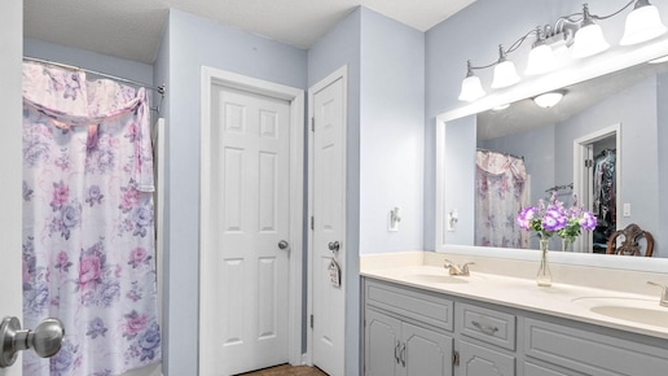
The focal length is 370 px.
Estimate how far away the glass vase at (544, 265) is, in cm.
177.1
